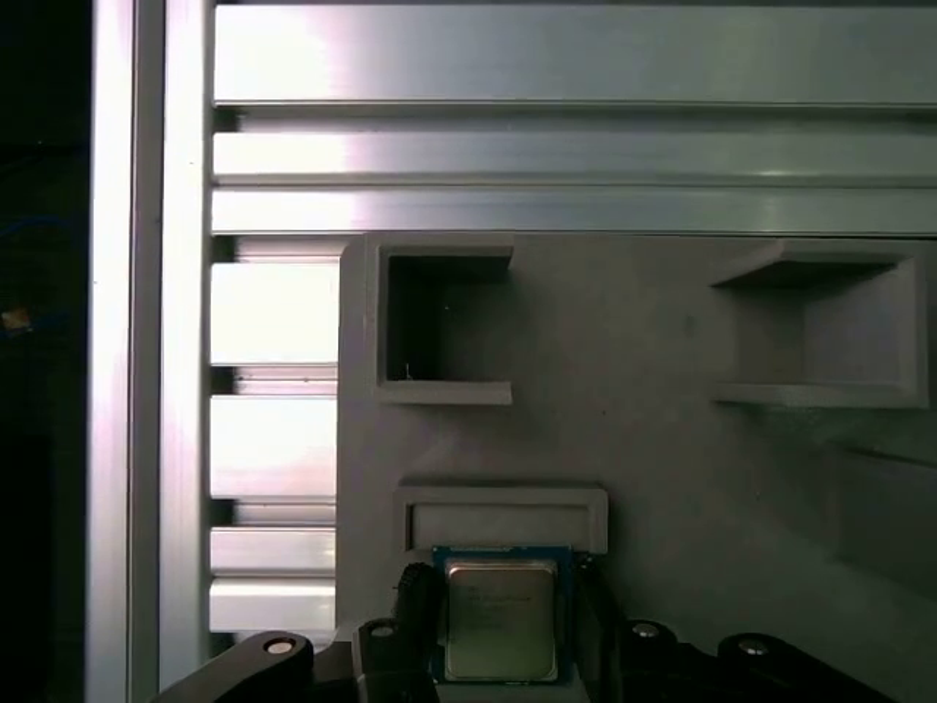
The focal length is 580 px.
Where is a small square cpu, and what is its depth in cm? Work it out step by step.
Position in the image: (508, 593)
Opposite edges: (445, 615), (568, 615)
Size in pixels = 568 - 445 = 123 px
True size: about 3.1 cm
Depth = focal length * true size / size in pixels = 580 * 3.1 / 123 = 14.6 cm
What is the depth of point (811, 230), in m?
0.176
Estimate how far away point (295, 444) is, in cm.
17.4
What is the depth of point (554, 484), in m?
0.167
